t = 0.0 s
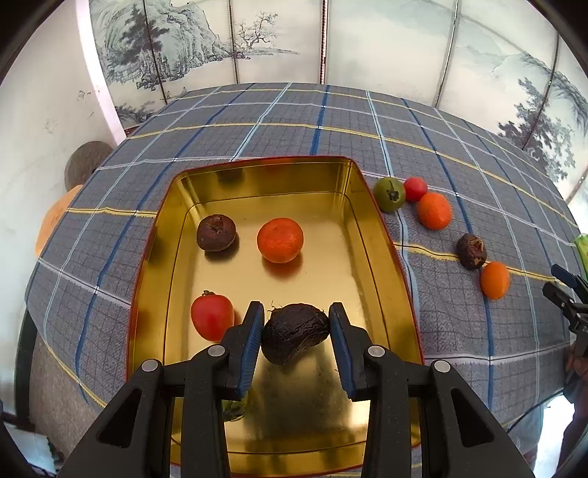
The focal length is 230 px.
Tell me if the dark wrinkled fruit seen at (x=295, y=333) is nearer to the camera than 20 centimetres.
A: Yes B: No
A: Yes
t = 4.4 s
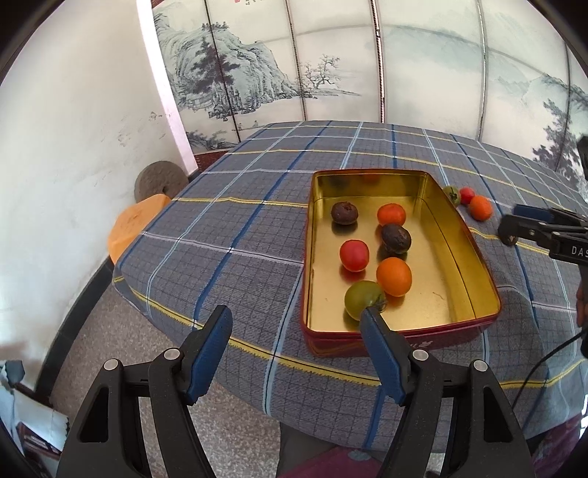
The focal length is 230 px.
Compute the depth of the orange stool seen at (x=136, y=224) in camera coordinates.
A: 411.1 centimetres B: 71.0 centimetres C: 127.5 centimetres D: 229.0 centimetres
B: 71.0 centimetres
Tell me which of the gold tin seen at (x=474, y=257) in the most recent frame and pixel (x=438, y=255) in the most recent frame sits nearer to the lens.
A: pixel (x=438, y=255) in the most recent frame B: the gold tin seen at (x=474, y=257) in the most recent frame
B: the gold tin seen at (x=474, y=257) in the most recent frame
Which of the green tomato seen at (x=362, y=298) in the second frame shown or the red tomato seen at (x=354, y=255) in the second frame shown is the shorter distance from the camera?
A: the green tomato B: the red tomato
A: the green tomato
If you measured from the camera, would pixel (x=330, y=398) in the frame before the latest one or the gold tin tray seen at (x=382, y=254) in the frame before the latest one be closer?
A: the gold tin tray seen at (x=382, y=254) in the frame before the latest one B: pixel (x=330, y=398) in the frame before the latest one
B: pixel (x=330, y=398) in the frame before the latest one
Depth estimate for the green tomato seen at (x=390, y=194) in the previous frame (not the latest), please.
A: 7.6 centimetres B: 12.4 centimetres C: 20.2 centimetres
C: 20.2 centimetres
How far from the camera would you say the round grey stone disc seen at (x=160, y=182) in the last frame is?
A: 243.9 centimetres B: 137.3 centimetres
B: 137.3 centimetres
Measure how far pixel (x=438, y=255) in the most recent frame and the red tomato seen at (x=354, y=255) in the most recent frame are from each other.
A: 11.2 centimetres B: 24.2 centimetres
A: 11.2 centimetres
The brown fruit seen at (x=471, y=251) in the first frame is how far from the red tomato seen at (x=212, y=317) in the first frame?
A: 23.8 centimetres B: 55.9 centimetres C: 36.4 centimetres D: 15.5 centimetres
A: 23.8 centimetres
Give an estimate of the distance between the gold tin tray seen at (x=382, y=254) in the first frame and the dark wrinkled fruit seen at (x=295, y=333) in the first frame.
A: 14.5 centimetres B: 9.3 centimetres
B: 9.3 centimetres
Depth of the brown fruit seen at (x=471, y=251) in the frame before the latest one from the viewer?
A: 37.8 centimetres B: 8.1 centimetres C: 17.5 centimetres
C: 17.5 centimetres
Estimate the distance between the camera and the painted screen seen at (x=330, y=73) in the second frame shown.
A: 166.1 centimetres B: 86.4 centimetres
B: 86.4 centimetres
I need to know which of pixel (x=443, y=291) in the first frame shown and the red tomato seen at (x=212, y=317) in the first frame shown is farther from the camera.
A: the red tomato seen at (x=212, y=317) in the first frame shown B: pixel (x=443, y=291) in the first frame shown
B: pixel (x=443, y=291) in the first frame shown
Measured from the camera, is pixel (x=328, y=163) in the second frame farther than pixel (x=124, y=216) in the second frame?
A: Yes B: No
B: No
